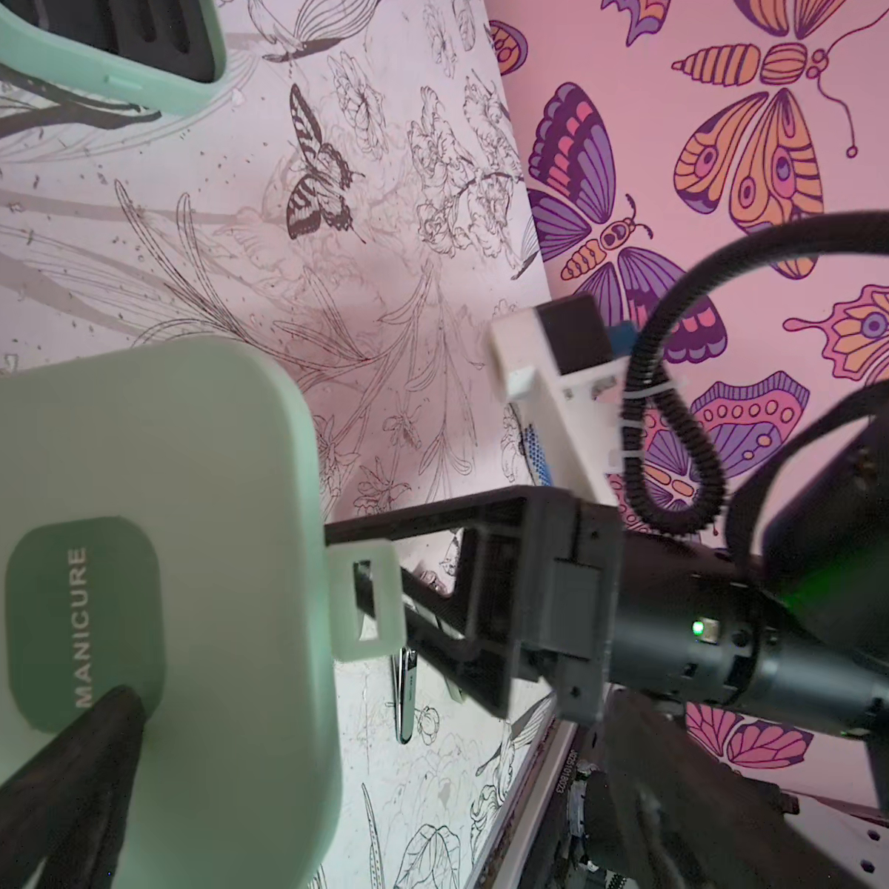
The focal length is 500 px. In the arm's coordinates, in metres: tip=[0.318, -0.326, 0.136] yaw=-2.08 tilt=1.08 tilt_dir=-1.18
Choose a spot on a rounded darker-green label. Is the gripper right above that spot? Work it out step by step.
Rounded darker-green label: at (84, 625)
Going straight down, the gripper lands at: (109, 667)
Error right in the picture ≈ -0.037 m
Error up in the picture ≈ 0.016 m
Picture right, in the arm's axes = (cos(yaw), sin(yaw)) = (cos(-2.08), sin(-2.08)) = (-0.487, -0.873)
Picture up, in the arm's axes = (-sin(yaw), cos(yaw)) = (0.873, -0.487)
Move = error right × picture right + error up × picture up = -0.037 × (-0.487, -0.873) + 0.016 × (0.873, -0.487) = (0.032, 0.025) m
Target = tip + move = (0.318, -0.326) + (0.032, 0.025) = (0.350, -0.301) m
Length of the move = √(0.032² + 0.025²) = 0.041 m
Lined up (within 0.02 m)? 0.041 ≥ 0.02, so no
